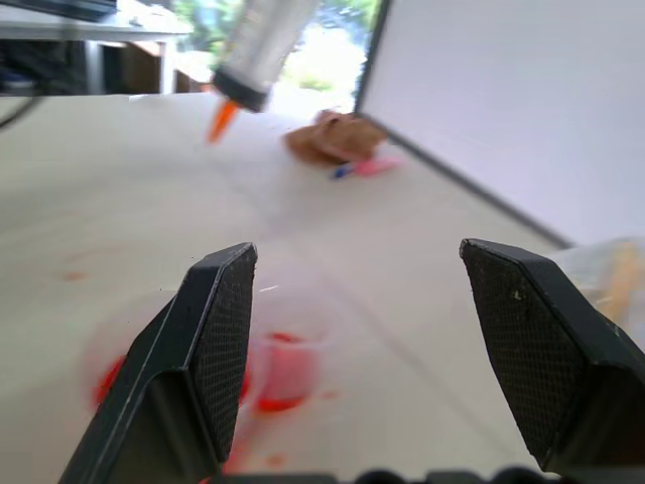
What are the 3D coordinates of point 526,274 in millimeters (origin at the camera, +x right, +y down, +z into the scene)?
(39, 6, 73)

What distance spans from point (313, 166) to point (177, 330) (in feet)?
2.088

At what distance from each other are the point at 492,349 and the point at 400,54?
860 millimetres

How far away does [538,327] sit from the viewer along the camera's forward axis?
0.225 feet

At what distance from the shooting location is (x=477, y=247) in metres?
0.095

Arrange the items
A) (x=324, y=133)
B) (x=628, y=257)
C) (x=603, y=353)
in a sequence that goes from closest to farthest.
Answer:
(x=603, y=353), (x=628, y=257), (x=324, y=133)

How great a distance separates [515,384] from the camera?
0.253ft

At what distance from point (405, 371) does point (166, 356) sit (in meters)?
0.329

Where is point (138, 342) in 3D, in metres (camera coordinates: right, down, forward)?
(-0.029, 0.016, 0.063)

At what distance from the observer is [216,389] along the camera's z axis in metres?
0.069

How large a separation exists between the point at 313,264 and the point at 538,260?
15.28 inches

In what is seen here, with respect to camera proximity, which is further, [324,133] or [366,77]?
[366,77]

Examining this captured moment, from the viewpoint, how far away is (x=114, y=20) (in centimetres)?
111.3

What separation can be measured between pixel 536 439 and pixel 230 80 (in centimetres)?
36.0

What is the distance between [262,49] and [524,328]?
341mm

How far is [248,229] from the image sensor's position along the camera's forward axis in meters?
0.492

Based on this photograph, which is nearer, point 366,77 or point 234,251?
point 234,251

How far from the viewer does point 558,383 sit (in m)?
0.064

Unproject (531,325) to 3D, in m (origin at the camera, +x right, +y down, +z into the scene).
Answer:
(0.039, 0.015, 0.071)

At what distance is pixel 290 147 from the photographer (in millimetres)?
739

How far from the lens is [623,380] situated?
56mm

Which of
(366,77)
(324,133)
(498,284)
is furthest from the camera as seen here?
(366,77)

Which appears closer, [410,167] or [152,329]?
[152,329]
